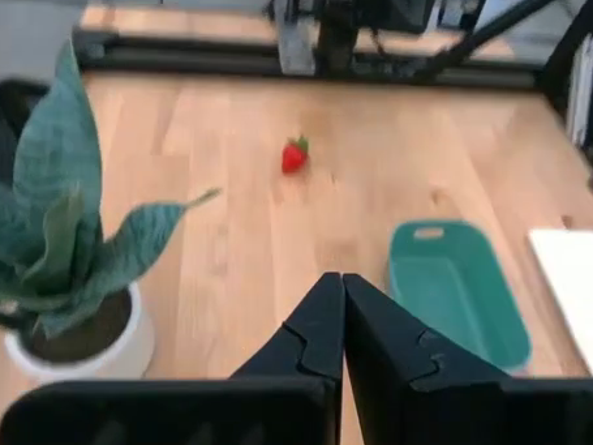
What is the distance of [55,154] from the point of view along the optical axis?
0.848ft

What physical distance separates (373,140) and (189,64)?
28.4 cm

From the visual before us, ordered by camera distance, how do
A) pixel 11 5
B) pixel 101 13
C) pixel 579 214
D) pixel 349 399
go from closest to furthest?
pixel 349 399
pixel 579 214
pixel 101 13
pixel 11 5

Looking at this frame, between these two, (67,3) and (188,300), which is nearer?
(188,300)

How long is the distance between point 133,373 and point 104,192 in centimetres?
21.6

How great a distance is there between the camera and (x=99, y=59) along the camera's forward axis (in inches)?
23.09

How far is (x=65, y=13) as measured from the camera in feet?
6.96

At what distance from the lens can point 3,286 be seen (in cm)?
22.1

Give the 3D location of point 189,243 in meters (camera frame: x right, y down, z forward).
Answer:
(-0.113, 0.022, 0.451)

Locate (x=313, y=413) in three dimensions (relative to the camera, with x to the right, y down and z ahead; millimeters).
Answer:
(1, 16, 35)

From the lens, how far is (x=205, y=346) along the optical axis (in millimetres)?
389

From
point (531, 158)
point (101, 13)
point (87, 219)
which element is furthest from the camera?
point (101, 13)

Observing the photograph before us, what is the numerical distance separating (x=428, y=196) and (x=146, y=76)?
42.2 cm

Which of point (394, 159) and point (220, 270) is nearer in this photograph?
point (220, 270)

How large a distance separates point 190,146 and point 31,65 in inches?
69.90

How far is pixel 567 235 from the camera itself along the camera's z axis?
20.01 inches

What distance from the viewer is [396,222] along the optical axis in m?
0.50

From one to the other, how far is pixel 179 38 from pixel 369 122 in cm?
31.1

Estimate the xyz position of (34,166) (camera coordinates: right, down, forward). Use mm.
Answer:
(-157, -34, 255)

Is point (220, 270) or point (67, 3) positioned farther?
point (67, 3)

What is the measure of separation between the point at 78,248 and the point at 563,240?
0.52 m

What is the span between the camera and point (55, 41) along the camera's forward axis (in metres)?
1.98

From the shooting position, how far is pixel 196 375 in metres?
0.37
